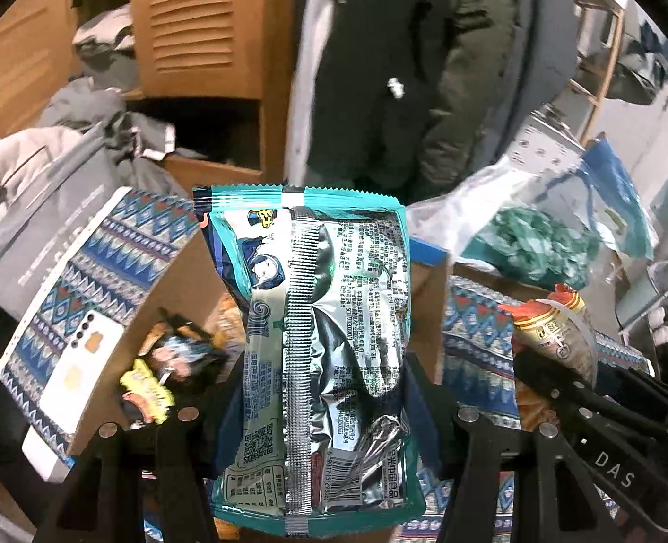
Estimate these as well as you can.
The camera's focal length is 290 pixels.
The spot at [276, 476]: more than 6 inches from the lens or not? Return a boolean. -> false
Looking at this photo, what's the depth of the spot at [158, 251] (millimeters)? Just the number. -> 354
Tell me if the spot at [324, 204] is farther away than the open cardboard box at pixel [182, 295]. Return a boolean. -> false
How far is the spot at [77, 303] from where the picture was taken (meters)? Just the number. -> 0.28
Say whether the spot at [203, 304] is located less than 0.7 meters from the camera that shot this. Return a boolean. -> true
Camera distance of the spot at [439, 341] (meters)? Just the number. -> 0.20
